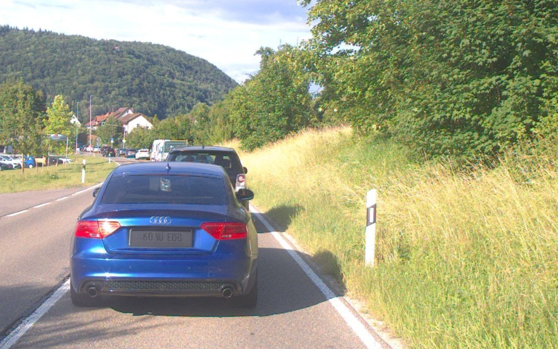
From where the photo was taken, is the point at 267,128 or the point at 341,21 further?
the point at 267,128

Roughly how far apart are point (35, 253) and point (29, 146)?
4912 centimetres

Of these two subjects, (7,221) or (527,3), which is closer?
(7,221)

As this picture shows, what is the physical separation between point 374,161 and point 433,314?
18.3m

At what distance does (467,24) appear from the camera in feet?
61.7

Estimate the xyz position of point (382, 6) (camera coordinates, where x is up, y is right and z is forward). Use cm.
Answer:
(475, 305, 2216)

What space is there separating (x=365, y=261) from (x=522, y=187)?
2.52 meters

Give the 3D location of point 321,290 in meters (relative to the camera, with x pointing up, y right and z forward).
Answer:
(-1.25, 0.48, 8.55)

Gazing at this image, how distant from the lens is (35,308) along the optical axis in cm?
699

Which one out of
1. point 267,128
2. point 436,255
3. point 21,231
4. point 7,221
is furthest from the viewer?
point 267,128

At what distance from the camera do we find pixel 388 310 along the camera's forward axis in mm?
7353

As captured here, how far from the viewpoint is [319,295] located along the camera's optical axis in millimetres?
8180

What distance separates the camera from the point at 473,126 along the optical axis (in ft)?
60.2

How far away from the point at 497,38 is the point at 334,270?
9468 millimetres

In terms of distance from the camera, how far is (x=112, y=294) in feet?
21.8

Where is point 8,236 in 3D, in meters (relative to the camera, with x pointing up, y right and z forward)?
(-1.05, -4.79, 12.92)

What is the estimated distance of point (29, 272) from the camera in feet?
30.0

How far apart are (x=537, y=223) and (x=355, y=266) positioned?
90.1 inches

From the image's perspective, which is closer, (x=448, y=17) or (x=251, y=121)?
(x=448, y=17)

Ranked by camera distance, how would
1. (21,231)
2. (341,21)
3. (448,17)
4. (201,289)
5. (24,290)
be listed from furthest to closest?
1. (341,21)
2. (448,17)
3. (21,231)
4. (24,290)
5. (201,289)

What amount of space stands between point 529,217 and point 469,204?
2583 millimetres

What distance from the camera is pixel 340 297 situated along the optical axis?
808 cm

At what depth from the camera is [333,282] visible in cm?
908
